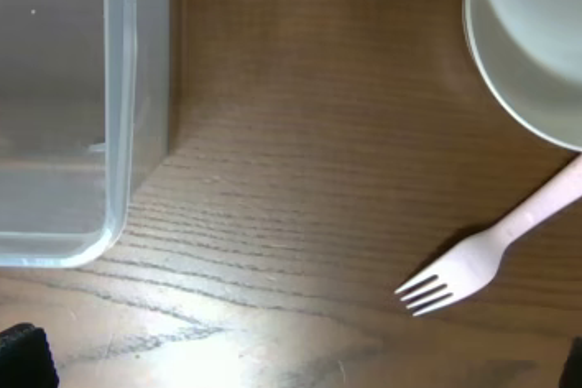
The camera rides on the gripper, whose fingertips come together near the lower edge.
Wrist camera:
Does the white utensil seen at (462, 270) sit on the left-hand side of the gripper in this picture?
No.
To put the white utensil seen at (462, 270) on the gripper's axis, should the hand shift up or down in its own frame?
Down.
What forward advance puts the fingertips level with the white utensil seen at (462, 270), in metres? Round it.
0.14 m.
